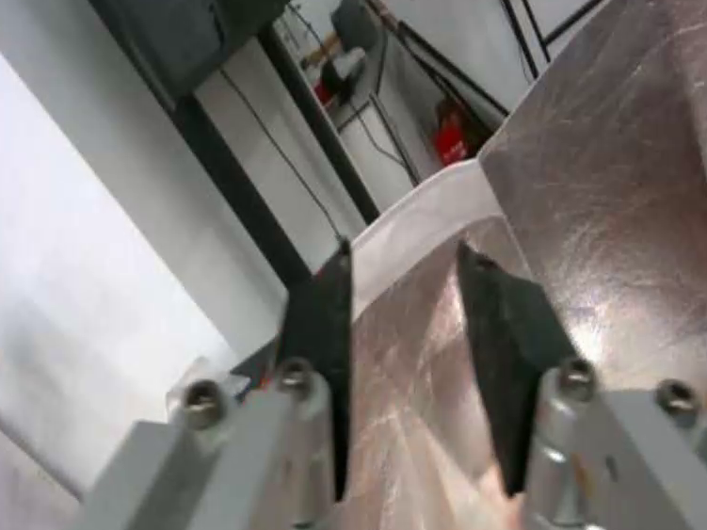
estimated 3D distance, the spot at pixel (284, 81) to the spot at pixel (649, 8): 120 cm
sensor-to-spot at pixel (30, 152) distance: 72 cm
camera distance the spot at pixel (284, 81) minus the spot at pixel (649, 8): 112 cm
